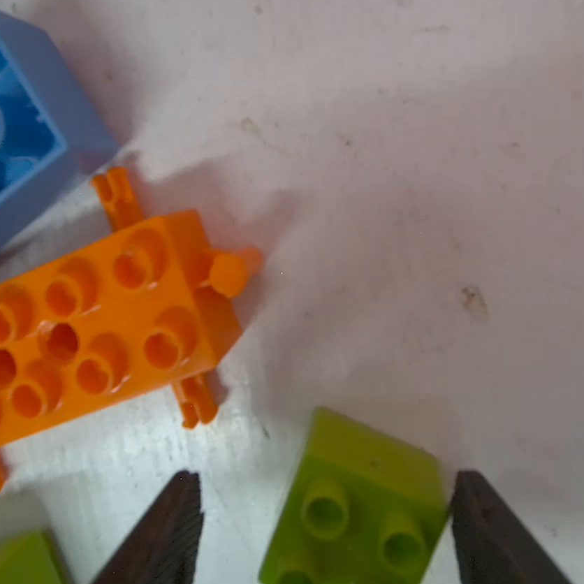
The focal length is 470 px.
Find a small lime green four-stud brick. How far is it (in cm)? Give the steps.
Location: (354, 537)
Opposite edges: (285, 500), (430, 562)
Size in the image = √((430 − 285)² + (562 − 500)²) = 158 px
Real size ≈ 2.9 cm
Depth = focal length × real size / size in the image = 470 × 2.9 / 158 = 8.6 cm
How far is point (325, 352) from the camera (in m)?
0.12
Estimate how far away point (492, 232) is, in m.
0.11
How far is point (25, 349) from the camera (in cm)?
10.3
